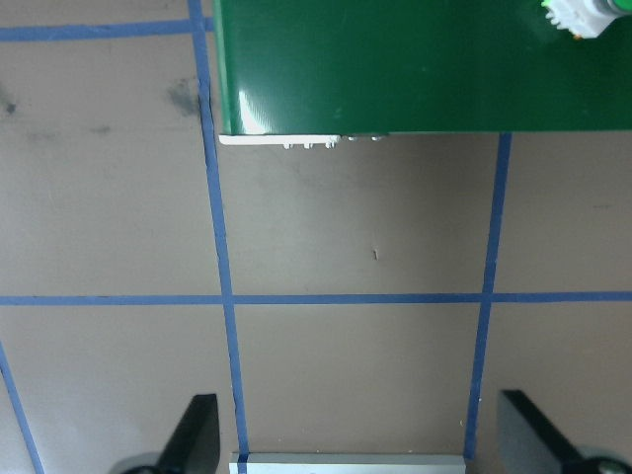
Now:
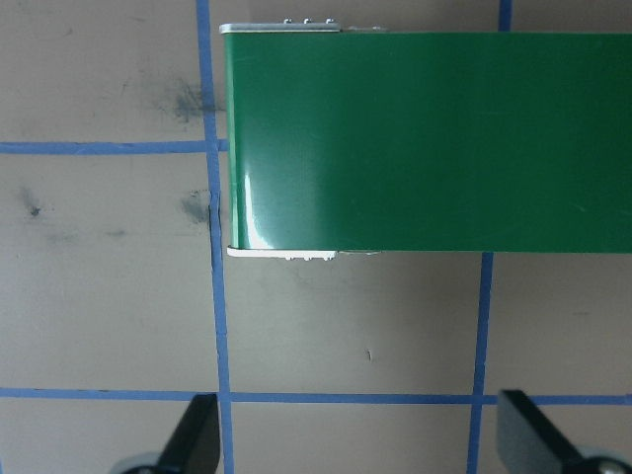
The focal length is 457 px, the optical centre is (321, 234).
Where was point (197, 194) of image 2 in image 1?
[184, 82]
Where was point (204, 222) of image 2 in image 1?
[195, 115]
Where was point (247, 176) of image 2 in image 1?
[237, 48]
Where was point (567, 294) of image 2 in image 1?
[587, 186]
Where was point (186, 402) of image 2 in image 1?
[188, 306]
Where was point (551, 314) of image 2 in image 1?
[569, 207]
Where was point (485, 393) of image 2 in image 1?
[495, 291]
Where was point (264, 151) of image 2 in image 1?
[254, 18]
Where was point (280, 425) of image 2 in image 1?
[285, 327]
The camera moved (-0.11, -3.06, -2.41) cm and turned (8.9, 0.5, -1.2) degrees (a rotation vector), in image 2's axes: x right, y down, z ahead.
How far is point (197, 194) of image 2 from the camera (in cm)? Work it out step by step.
In image 1: (184, 82)
Lens distortion: small
With the camera's turn undone = (184, 82) rotated by (-8.9, -0.5, 1.2) degrees = (187, 155)
Disparity in y = 155 - 194 = -39 px
Pixels from centre = 155 - 234 = -79 px
Depth = (focal length * move down - pixels from centre * move ahead) / disparity = (457 * (-3.06) - (-79) * (-2.41)) / (-39) = (-1398.42 - 190.39) / (-39) = -1588.81 / (-39) = 40.7 cm
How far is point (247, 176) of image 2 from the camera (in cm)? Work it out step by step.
In image 1: (237, 48)
Lens distortion: small
With the camera's turn undone = (237, 48) rotated by (-8.9, -0.5, 1.2) degrees = (240, 125)
Disparity in y = 125 - 176 = -51 px
Pixels from centre = 125 - 234 = -109 px
Depth = (focal length * move down - pixels from centre * move ahead) / disparity = (457 * (-3.06) - (-109) * (-2.41)) / (-51) = (-1398.42 - 262.69) / (-51) = -1661.11 / (-51) = 32.6 cm
